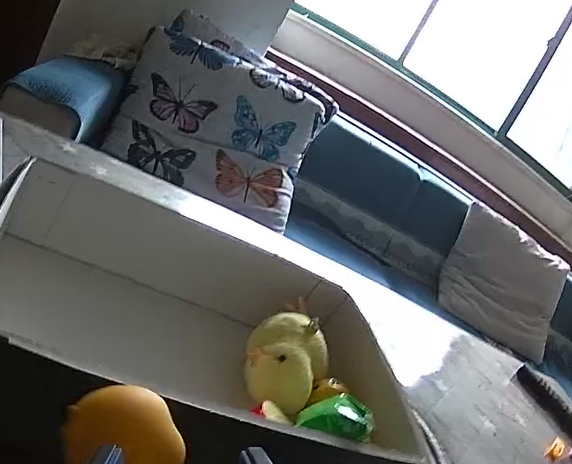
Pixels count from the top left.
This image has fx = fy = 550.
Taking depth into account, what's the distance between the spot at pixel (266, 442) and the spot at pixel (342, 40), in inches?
98.7 in

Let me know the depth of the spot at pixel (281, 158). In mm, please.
1735 mm

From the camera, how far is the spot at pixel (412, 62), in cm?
274.3 cm

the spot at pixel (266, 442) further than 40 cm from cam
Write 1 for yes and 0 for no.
0

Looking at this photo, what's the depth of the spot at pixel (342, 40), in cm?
252.0 cm

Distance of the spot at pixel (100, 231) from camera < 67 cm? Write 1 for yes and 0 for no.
1

